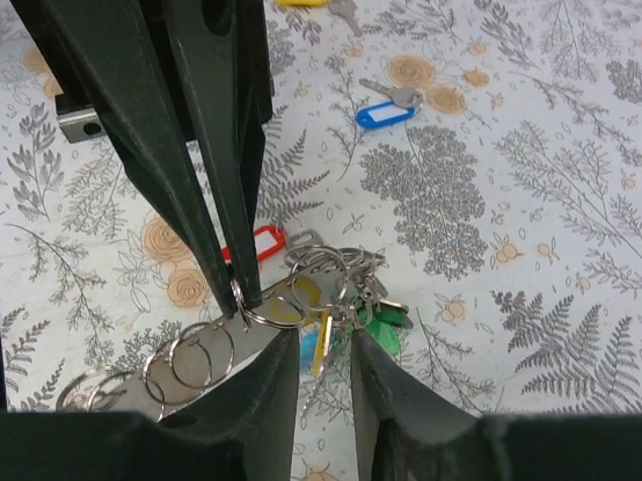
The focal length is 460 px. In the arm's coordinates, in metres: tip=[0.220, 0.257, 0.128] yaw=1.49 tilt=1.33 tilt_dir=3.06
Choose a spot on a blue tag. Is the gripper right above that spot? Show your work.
Blue tag: at (382, 115)
Going straight down, the gripper lands at: (322, 411)
Offset right in the picture ≈ 0.044 m
Offset up in the picture ≈ 0.220 m
Picture right, in the arm's axes = (cos(yaw), sin(yaw)) = (cos(1.49), sin(1.49)) = (0.081, 0.997)
Picture up, in the arm's axes = (-sin(yaw), cos(yaw)) = (-0.997, 0.081)
Move = offset right · picture right + offset up · picture up = 0.044 · (0.081, 0.997) + 0.220 · (-0.997, 0.081) = (-0.216, 0.062) m
Target = tip + move = (0.220, 0.257) + (-0.216, 0.062) = (0.004, 0.319) m
Distance to move = √((-0.216)² + 0.062²) = 0.225 m
Lined up (within 0.02 m)? 0.225 ≥ 0.02, so no
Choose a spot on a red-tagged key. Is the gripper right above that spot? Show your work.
Red-tagged key: at (269, 237)
Going straight down, the gripper lands at: (322, 411)
Offset right in the picture ≈ -0.036 m
Offset up in the picture ≈ 0.111 m
Picture right, in the arm's axes = (cos(yaw), sin(yaw)) = (cos(1.49), sin(1.49)) = (0.081, 0.997)
Picture up, in the arm's axes = (-sin(yaw), cos(yaw)) = (-0.997, 0.081)
Move = offset right · picture right + offset up · picture up = -0.036 · (0.081, 0.997) + 0.111 · (-0.997, 0.081) = (-0.114, -0.027) m
Target = tip + move = (0.220, 0.257) + (-0.114, -0.027) = (0.106, 0.230) m
Distance to move = √((-0.114)² + (-0.027)²) = 0.117 m
Lined up (within 0.02 m)? 0.117 ≥ 0.02, so no
